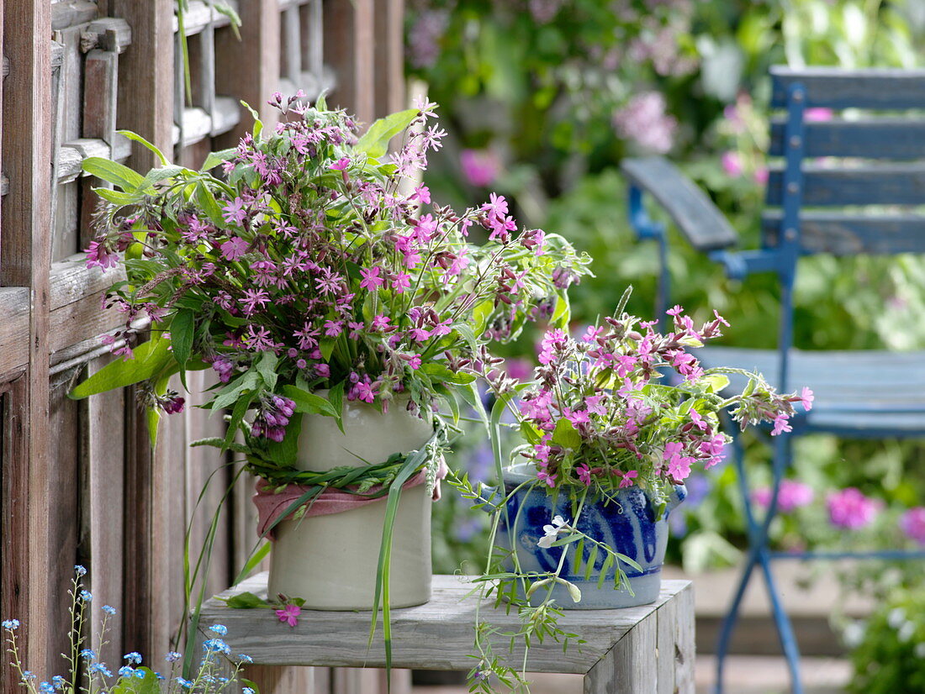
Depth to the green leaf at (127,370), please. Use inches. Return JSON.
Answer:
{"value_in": 61.3}
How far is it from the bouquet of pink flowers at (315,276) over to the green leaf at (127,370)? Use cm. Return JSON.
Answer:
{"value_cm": 18.9}
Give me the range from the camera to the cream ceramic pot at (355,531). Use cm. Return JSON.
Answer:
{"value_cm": 159.0}
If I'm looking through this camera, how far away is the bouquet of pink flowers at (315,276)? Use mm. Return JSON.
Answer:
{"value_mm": 1514}
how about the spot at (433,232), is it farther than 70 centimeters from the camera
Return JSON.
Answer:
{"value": true}
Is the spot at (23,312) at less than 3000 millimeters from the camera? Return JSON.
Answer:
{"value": true}
